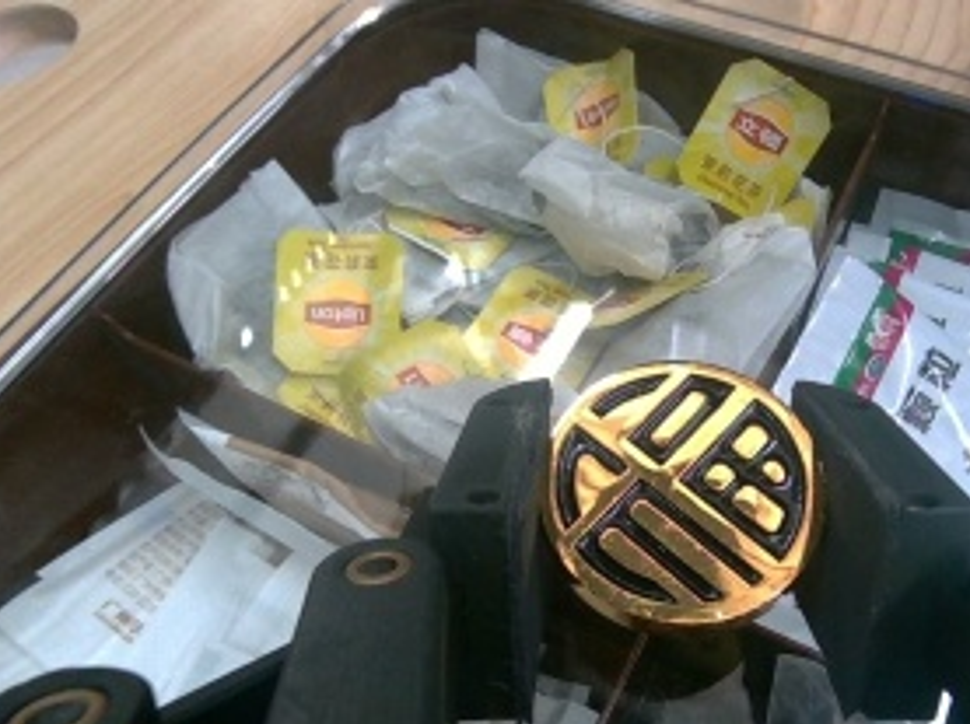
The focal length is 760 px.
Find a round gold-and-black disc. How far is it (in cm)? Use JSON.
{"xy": [684, 494], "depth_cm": 9.0}
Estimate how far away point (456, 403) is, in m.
0.142
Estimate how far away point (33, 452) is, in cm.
14.7
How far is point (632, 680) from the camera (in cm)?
12.3
